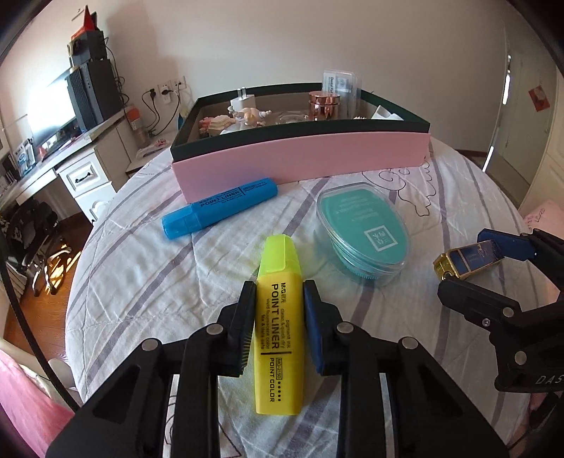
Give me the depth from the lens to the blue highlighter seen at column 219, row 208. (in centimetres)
approx. 16.9 centimetres

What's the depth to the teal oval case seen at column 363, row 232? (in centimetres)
approx. 12.0 centimetres

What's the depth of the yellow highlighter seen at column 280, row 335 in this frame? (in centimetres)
approx. 9.3 centimetres

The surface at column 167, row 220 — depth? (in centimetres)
approx. 15.8 centimetres

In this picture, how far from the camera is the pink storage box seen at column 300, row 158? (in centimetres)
approx. 19.0 centimetres

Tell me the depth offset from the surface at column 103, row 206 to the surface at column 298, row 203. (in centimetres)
approx. -66.4 centimetres

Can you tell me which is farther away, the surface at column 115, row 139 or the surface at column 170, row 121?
the surface at column 170, row 121

